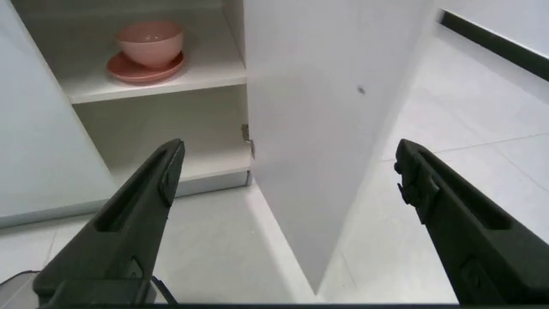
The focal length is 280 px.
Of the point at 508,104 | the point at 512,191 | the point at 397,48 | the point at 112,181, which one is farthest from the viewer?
the point at 508,104

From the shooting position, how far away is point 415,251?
2.549ft

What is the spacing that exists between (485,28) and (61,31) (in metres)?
2.17

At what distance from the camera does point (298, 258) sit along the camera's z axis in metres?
0.63

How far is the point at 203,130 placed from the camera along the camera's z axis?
0.91 metres

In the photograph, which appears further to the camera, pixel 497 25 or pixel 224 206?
pixel 497 25

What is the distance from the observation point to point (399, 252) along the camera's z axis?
0.77 meters

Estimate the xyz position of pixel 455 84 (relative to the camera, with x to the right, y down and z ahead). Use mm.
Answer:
(931, -374, 1447)

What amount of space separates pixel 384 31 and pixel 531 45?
1.90 meters

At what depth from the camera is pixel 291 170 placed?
1.733ft

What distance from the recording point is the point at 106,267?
0.208 ft

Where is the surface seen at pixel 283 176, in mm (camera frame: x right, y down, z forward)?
(17, 41, 578)

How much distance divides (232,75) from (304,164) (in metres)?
0.29

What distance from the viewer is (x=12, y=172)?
0.62 m

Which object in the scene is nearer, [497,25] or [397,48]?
[397,48]

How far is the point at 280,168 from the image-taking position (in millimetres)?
584

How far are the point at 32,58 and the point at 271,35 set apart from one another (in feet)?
1.37
